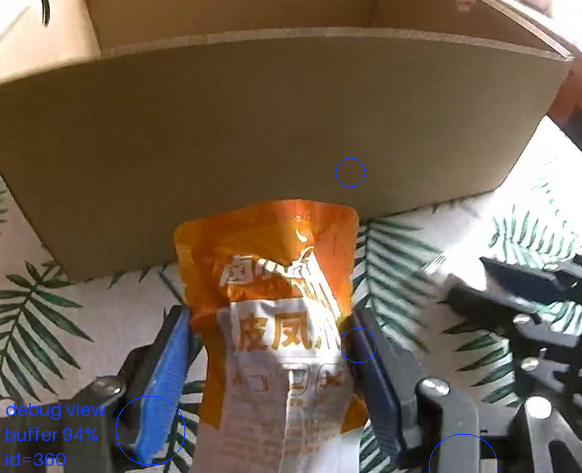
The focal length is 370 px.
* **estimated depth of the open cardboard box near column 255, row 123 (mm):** 129
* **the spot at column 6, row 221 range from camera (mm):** 190
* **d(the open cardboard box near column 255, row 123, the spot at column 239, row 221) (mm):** 39
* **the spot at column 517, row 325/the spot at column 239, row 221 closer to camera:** spot at column 239, row 221
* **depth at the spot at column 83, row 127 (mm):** 104
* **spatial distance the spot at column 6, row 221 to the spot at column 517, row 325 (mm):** 300
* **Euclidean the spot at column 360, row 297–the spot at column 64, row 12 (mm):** 260
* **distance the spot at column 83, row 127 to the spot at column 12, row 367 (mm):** 131
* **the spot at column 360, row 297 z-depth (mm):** 190
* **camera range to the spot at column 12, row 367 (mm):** 138
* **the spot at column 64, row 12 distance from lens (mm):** 176
